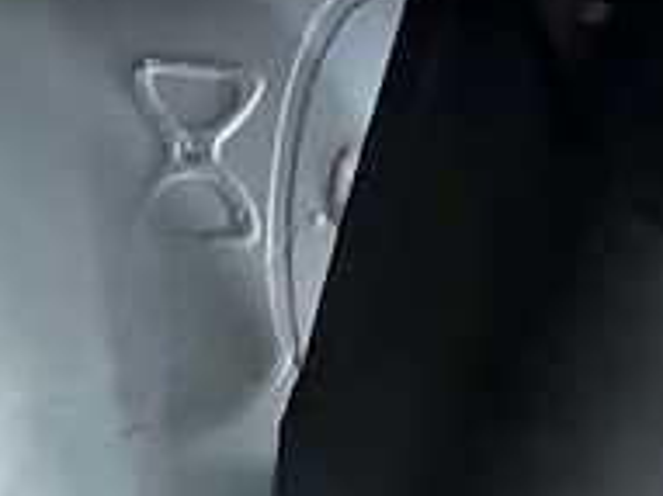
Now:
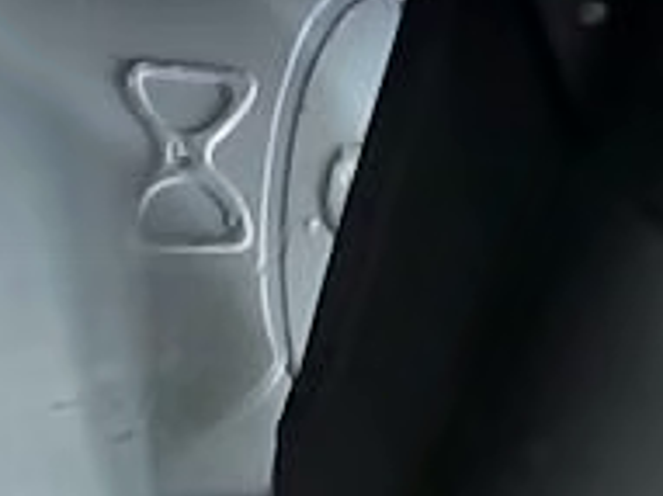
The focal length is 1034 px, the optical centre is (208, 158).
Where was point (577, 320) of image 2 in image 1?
on the gripper
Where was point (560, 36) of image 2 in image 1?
on the gripper
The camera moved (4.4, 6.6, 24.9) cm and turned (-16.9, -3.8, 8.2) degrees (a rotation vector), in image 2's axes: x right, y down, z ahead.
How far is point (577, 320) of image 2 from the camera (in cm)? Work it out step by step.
In image 1: it moves with the camera, so can't triangulate
Depth ≈ 4.8 cm
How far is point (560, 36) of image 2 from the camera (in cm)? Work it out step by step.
In image 1: it moves with the camera, so can't triangulate
Depth ≈ 4.8 cm
